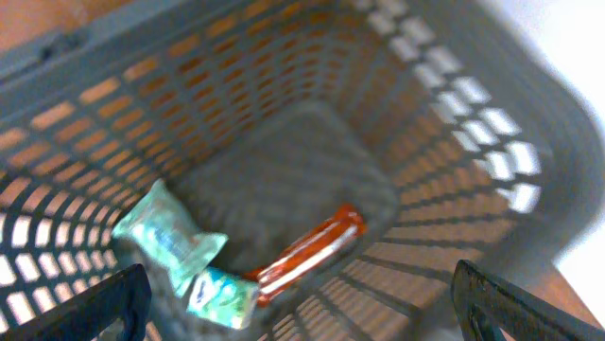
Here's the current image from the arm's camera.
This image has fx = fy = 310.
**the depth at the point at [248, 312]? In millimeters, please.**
~357 mm

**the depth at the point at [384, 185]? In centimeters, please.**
~44.3 cm

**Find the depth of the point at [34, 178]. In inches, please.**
~10.2 in

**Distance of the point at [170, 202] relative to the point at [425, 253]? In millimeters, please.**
~302 mm

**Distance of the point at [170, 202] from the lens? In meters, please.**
~0.387 m

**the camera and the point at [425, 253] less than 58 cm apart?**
yep

